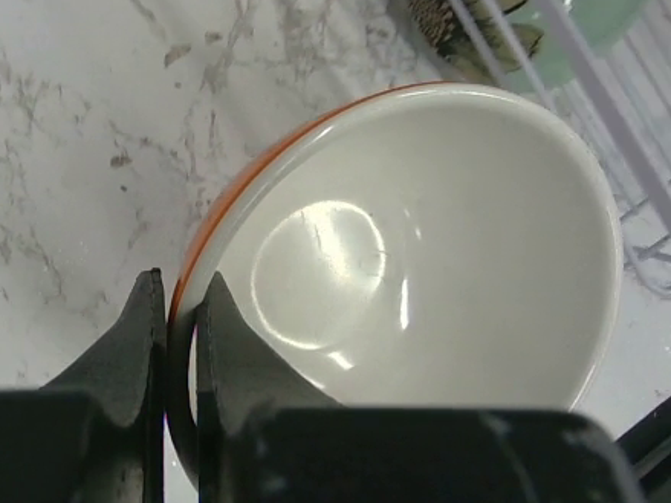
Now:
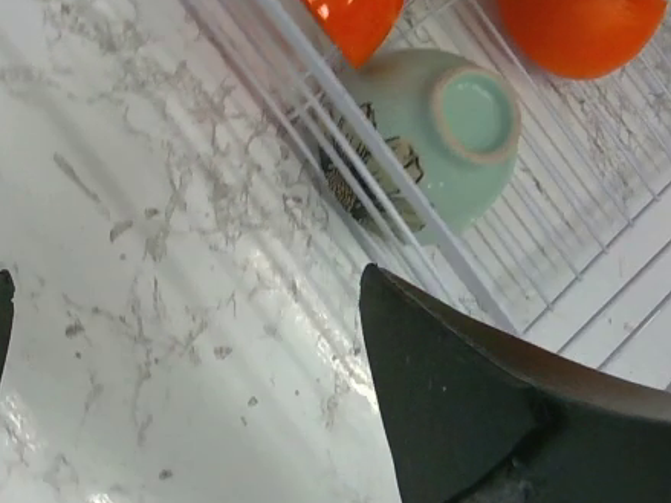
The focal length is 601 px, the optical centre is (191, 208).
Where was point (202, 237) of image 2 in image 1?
[268, 69]
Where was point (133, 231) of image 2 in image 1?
[191, 57]
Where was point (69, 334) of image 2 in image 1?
[115, 164]
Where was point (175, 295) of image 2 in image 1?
[233, 132]
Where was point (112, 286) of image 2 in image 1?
[164, 116]
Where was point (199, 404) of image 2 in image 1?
hidden
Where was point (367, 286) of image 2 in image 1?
on the gripper
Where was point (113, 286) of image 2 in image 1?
[166, 117]
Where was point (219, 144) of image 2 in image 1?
out of view
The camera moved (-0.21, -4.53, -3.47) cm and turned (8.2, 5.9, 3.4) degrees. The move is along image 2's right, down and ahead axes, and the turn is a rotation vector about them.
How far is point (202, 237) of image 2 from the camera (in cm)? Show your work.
In image 1: (268, 69)
Lens distortion: small
Without the rotation = (268, 69) rotated by (-8.2, -5.9, -3.4) degrees = (199, 156)
Parallax in y = 156 - 237 = -81 px
Pixels from centre = 156 - 208 = -52 px
Depth = (focal length * move down - pixels from centre * move ahead) / parallax = (601 * (-4.53) - (-52) * (-3.47)) / (-81) = (-2722.53 - 180.44) / (-81) = -2902.97 / (-81) = 35.8 cm
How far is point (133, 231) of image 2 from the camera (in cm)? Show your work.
In image 1: (191, 57)
Lens distortion: small
Without the rotation = (191, 57) rotated by (-8.2, -5.9, -3.4) degrees = (123, 147)
Parallax in y = 147 - 231 = -84 px
Pixels from centre = 147 - 208 = -61 px
Depth = (focal length * move down - pixels from centre * move ahead) / parallax = (601 * (-4.53) - (-61) * (-3.47)) / (-84) = (-2722.53 - 211.67) / (-84) = -2934.2 / (-84) = 34.9 cm
